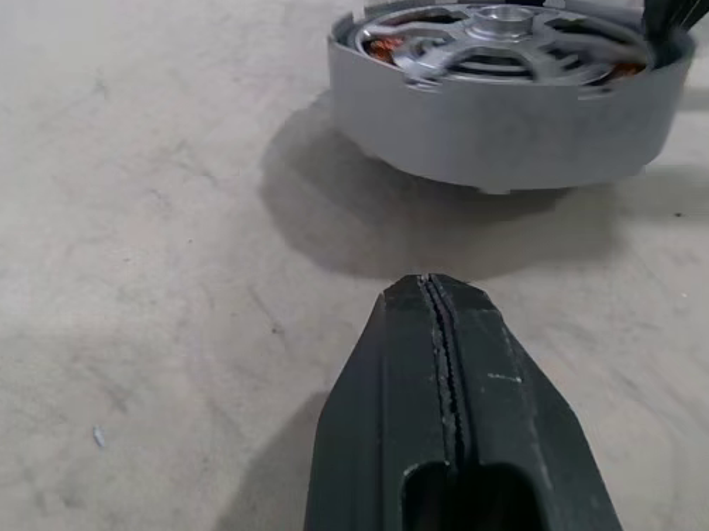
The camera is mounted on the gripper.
Q1. Estimate how far from the lens the spot at (663, 499) is.
A1. 94 millimeters.

Q2. Which one is closer up, the spot at (23, 409) or the spot at (464, 414)?
A2. The spot at (464, 414).

Q3. Quick one: depth of the spot at (533, 65)?
A3. 125 millimeters.

Q4. please estimate depth for the spot at (203, 362)
A4. 117 millimeters.

Q5. How far is the spot at (596, 354) from me, looking through this camera?
A5. 111 millimeters.

Q6. What distance separates the spot at (203, 362) from the spot at (464, 414)?
A6. 70 millimeters.

Q7. how far away is the spot at (564, 110) from the camera in this shot
A7. 106 millimeters.

